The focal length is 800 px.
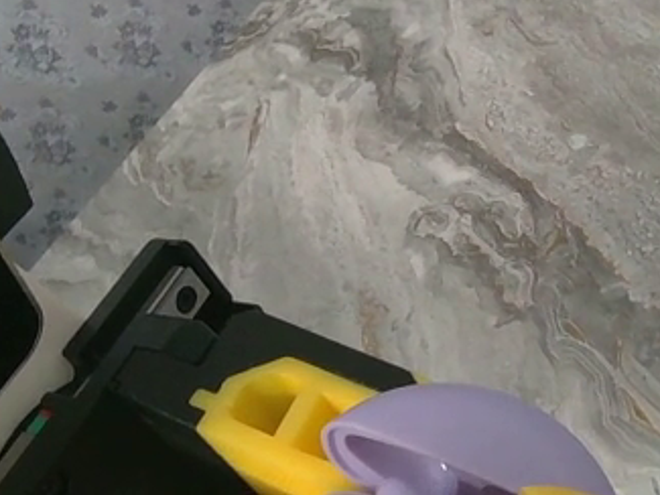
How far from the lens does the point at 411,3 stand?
1.900ft

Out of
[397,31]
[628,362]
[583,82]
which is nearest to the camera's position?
[628,362]

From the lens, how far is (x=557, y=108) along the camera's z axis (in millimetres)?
458

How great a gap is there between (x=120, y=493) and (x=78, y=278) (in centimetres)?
52.5

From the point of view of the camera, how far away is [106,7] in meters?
0.686

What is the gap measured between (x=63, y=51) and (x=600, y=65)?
17.71 inches

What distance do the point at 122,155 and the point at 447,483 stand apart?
690 millimetres

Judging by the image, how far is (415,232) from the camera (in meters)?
0.478

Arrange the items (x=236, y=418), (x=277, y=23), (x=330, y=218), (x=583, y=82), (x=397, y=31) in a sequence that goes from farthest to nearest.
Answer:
(x=277, y=23) → (x=397, y=31) → (x=330, y=218) → (x=583, y=82) → (x=236, y=418)

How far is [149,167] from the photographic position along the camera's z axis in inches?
26.41

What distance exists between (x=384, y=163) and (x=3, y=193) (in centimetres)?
39.9

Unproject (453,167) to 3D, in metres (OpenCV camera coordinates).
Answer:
(0.077, -0.049, 0.483)

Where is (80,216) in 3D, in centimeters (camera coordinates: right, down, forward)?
(-21.1, -2.7, 69.4)

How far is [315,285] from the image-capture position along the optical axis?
19.80 inches

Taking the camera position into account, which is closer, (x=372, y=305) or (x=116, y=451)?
(x=116, y=451)

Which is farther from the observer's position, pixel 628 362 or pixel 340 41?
pixel 340 41

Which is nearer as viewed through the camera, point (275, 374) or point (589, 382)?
point (275, 374)

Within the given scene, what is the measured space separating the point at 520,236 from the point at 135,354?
31.6cm

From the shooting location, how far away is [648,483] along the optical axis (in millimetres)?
337

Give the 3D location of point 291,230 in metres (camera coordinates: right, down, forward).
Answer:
(-0.025, -0.012, 0.539)

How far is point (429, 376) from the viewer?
0.426 meters

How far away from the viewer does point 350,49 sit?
0.594m
